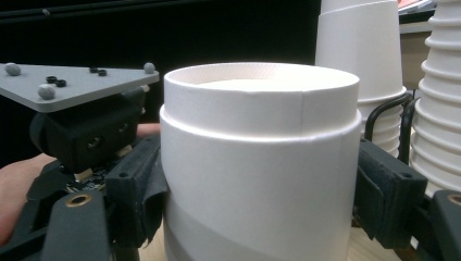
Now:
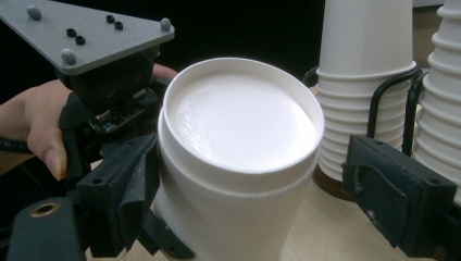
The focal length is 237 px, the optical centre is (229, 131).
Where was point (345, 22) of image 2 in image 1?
[337, 49]
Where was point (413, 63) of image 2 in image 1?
[404, 89]
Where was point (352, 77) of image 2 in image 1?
hidden
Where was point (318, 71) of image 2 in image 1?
hidden
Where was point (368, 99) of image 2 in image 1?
[362, 123]
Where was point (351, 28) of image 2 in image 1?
[343, 55]
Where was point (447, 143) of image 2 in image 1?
[444, 168]
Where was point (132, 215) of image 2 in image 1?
on the gripper
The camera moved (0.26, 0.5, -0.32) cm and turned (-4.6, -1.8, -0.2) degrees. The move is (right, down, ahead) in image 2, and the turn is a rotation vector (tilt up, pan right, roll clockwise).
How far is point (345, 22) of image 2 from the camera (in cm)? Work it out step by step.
In image 1: (337, 49)
Lens distortion: small
With the camera's turn undone = (337, 49) rotated by (4.6, 1.8, 0.2) degrees = (350, 26)
Shift in x = 350 - 345 = 5 px, too small to triangulate
Depth ≈ 19.7 cm
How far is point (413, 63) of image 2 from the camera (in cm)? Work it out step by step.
In image 1: (404, 89)
Lens distortion: small
With the camera's turn undone = (404, 89) rotated by (4.6, 1.8, 0.2) degrees = (419, 68)
Shift in x = 419 - 413 = 6 px, too small to triangulate
Depth ≈ 20.1 cm
